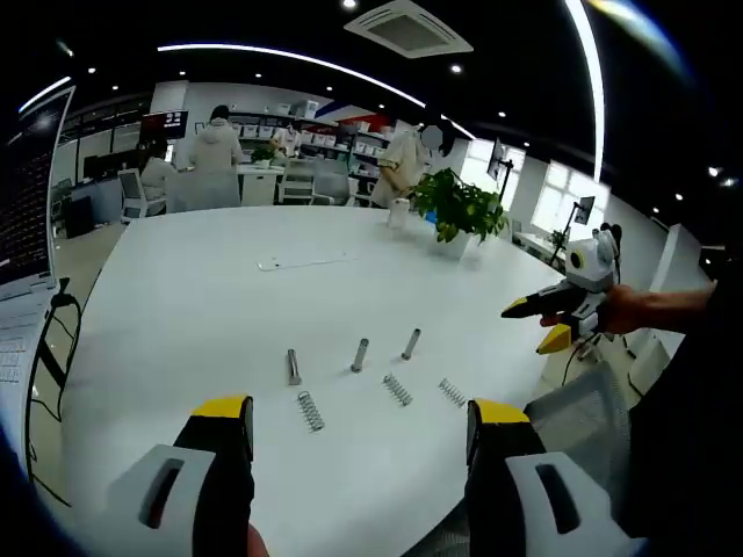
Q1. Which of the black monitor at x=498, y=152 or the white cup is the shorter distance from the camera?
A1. The white cup.

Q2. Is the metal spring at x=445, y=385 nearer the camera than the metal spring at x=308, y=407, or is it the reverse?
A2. The metal spring at x=308, y=407.

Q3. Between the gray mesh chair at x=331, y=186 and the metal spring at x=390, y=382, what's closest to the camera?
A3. The metal spring.

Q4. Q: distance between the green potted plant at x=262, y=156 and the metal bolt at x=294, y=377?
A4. Roughly 355.7 cm.

